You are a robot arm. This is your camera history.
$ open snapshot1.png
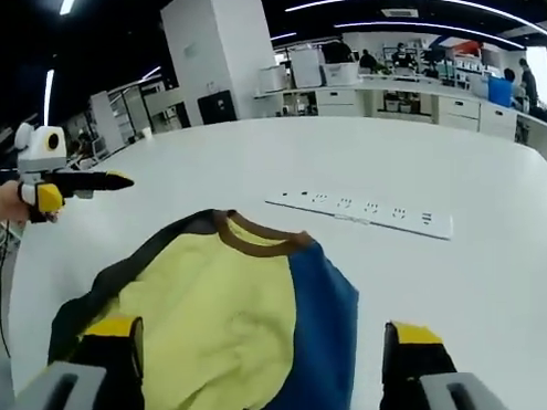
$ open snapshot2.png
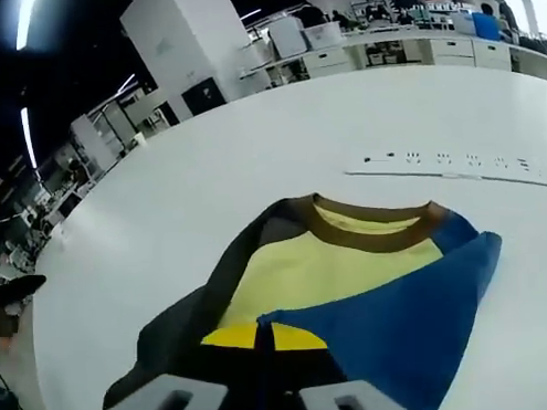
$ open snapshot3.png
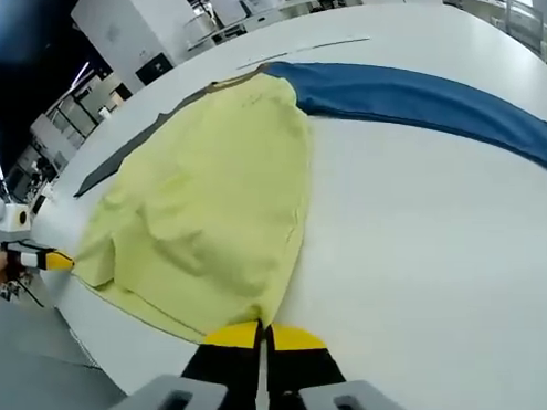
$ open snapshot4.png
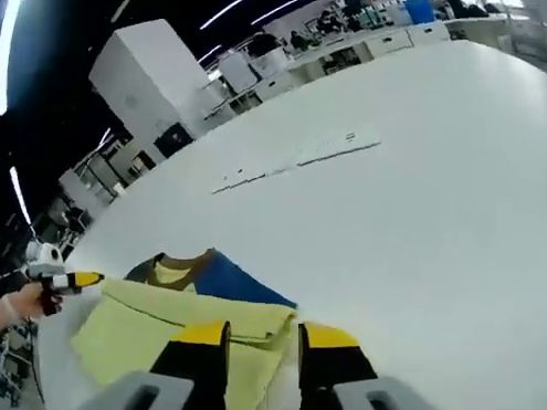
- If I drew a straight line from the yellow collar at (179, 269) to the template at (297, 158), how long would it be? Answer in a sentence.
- distance from the yellow collar at (179, 269) to the template at (297, 158) is roughly 22cm
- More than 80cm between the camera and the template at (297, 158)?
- No.
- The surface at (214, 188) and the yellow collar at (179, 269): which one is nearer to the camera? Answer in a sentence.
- Between the yellow collar at (179, 269) and the surface at (214, 188), the nearer to the camera turns out to be the yellow collar at (179, 269).
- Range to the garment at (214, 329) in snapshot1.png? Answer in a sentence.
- The z-distance from the camera to the garment at (214, 329) in snapshot1.png is 19cm.
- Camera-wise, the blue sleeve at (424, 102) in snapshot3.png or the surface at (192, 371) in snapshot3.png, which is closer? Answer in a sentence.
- Of the blue sleeve at (424, 102) in snapshot3.png and the surface at (192, 371) in snapshot3.png, the one in front from the camera's view is the surface at (192, 371) in snapshot3.png.
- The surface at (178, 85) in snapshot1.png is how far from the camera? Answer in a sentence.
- In camera coordinates, the surface at (178, 85) in snapshot1.png has a depth of 276cm.
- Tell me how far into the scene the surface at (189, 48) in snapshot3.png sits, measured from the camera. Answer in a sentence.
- From where the picture was taken, the surface at (189, 48) in snapshot3.png is about 209cm away.
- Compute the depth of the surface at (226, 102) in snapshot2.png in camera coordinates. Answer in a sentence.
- Relative to the camera, the surface at (226, 102) in snapshot2.png sits at a depth of 227cm.
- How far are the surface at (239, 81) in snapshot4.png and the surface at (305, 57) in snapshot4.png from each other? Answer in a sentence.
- Going straight from the surface at (239, 81) in snapshot4.png to the surface at (305, 57) in snapshot4.png covers 79cm.
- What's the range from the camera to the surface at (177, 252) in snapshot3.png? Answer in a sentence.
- The range from the camera to the surface at (177, 252) in snapshot3.png is 15cm.
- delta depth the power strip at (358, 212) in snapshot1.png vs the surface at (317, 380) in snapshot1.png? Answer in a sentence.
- Taking the surface at (317, 380) in snapshot1.png as the reference, the power strip at (358, 212) in snapshot1.png is farther away by 18cm.
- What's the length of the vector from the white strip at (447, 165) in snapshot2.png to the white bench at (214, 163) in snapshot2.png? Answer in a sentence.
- Taking depth into account, the white strip at (447, 165) in snapshot2.png and the white bench at (214, 163) in snapshot2.png are 43cm apart.
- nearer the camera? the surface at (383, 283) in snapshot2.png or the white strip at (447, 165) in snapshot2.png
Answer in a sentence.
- Of the surface at (383, 283) in snapshot2.png and the white strip at (447, 165) in snapshot2.png, the shallower in depth is the surface at (383, 283) in snapshot2.png.
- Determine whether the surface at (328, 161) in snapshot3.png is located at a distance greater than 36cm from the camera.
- No.
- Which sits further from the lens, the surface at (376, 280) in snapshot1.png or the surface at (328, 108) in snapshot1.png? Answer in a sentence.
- Of the pair the surface at (328, 108) in snapshot1.png and the surface at (376, 280) in snapshot1.png, the one farther out is the surface at (328, 108) in snapshot1.png.
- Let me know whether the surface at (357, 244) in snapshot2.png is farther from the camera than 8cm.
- Yes.
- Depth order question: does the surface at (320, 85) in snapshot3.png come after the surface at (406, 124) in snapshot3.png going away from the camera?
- Yes.
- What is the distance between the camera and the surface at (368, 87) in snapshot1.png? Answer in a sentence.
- The camera depth at the surface at (368, 87) in snapshot1.png is 176cm.
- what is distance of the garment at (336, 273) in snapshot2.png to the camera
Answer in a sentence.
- The distance from the camera to the garment at (336, 273) in snapshot2.png is 18cm.
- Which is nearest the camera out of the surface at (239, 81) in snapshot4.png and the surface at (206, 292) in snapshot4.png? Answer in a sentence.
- When the surface at (239, 81) in snapshot4.png and the surface at (206, 292) in snapshot4.png are compared by distance to the camera, the closer is the surface at (206, 292) in snapshot4.png.
